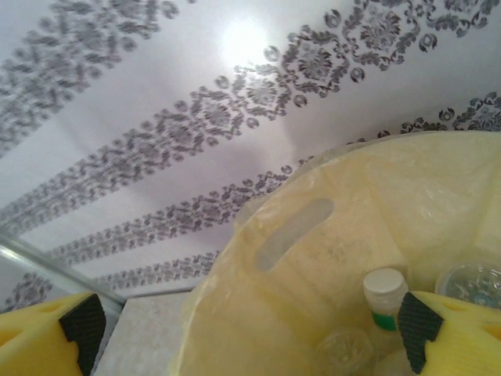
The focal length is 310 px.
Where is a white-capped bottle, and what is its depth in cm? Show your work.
Position in the image: (385, 291)
Edge pixels: (374, 322), (390, 268)
Size in the image = sqrt((390 - 374)**2 + (322 - 268)**2) = 56 px
Physical size ~ 5.8 cm
Depth = focal length * physical size / size in the image = 310 * 5.8 / 56 = 32.1 cm
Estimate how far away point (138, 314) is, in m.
0.752
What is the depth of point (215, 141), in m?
0.374
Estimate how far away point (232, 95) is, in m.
0.324
